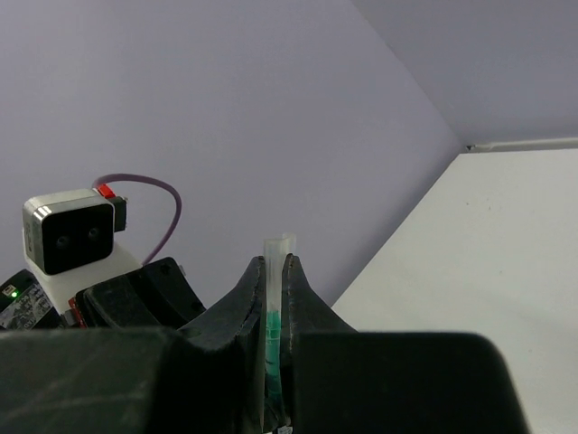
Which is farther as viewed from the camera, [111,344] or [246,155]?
[246,155]

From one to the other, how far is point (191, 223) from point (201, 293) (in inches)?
5.41

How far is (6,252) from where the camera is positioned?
22.24 inches

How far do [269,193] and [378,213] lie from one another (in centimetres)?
24.1

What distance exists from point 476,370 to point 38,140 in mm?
686

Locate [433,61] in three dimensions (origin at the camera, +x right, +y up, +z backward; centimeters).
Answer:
(26.4, 29.3, -65.8)

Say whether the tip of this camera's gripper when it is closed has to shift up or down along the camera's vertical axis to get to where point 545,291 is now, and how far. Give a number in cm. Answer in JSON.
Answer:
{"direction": "down", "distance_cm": 6.7}

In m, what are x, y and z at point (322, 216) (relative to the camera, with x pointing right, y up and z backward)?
(0.065, 0.006, -0.727)

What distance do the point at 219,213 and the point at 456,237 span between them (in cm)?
42.4

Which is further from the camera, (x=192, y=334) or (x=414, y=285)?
(x=414, y=285)

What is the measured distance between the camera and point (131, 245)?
25.11 inches

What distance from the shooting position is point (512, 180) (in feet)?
1.97

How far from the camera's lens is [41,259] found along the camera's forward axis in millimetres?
197

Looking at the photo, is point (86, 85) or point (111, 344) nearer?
point (111, 344)

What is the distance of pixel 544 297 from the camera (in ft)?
1.39

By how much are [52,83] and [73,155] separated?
0.365 feet

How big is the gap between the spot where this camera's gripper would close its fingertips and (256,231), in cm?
55.1

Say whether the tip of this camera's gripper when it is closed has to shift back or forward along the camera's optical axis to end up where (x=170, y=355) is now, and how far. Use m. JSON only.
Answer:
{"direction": "back", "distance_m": 0.116}

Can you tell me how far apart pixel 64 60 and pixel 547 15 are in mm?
686

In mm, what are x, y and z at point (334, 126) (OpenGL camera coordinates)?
(86, 183, -698)

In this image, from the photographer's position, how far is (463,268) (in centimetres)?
54.3

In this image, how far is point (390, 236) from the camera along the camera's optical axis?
0.77m

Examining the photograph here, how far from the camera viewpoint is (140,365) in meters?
0.03

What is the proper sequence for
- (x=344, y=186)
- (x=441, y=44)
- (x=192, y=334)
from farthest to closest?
(x=344, y=186) → (x=441, y=44) → (x=192, y=334)

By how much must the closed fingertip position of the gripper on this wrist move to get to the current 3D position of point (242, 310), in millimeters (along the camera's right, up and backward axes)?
(-7, -4, 60)

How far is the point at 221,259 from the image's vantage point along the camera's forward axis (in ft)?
2.26

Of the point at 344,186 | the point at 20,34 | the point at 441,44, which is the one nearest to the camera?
the point at 20,34
